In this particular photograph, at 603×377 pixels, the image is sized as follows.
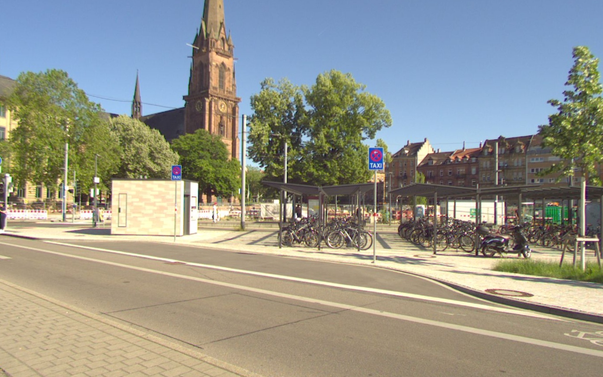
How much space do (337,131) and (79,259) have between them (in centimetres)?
4851

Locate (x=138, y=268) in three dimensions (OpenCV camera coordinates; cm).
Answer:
(-410, 197, 1091)

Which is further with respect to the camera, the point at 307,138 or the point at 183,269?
the point at 307,138

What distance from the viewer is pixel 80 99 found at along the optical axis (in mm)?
63992

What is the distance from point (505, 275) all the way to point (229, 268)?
274 inches

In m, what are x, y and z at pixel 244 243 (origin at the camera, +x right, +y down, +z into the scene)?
(-2.60, 2.43, 19.86)

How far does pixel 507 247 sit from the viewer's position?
1545 centimetres

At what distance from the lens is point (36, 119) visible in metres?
59.0

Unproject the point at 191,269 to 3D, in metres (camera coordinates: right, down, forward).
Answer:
(-2.80, 2.01, 11.07)

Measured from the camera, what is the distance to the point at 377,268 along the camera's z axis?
37.7ft

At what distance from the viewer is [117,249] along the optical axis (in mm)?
15903

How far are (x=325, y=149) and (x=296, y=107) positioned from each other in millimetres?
11824

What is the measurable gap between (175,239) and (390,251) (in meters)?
10.4

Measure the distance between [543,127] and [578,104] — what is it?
116 centimetres

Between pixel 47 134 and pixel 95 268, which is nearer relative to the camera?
pixel 95 268

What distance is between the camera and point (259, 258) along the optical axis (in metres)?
13.3

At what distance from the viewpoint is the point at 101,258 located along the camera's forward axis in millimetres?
13070

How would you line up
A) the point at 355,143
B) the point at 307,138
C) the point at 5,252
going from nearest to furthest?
1. the point at 5,252
2. the point at 355,143
3. the point at 307,138

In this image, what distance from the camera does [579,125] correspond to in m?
11.3

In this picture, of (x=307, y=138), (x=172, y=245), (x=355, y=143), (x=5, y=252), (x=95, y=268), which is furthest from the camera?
(x=307, y=138)

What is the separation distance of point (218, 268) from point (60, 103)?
6390cm

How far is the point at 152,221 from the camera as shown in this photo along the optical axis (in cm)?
2199

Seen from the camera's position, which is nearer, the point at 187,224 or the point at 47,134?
the point at 187,224
